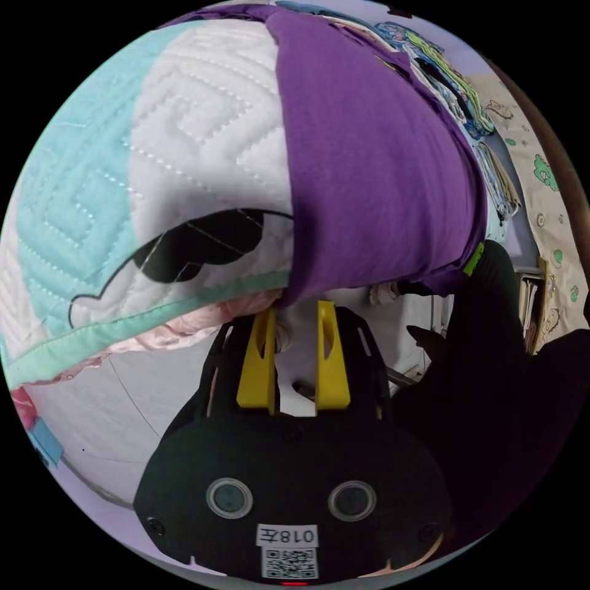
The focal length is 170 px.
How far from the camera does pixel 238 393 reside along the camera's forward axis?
6.4cm

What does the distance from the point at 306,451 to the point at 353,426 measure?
18mm

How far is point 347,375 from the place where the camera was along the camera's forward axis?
72 millimetres

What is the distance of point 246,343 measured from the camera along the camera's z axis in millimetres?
87

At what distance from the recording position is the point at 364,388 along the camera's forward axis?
6.6 centimetres

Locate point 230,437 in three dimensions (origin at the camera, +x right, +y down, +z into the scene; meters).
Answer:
(-0.022, 0.044, 0.044)

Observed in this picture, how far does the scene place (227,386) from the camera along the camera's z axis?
0.217 feet

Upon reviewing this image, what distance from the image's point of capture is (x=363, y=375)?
0.233 feet

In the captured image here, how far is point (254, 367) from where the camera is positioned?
2.94 inches

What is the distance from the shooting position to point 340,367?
7.5 centimetres

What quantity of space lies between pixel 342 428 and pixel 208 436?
0.045m

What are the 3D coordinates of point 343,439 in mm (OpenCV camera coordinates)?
(15, 44, 44)

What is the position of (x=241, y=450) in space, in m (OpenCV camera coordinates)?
(-0.017, 0.046, 0.040)

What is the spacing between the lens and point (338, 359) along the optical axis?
0.079 m
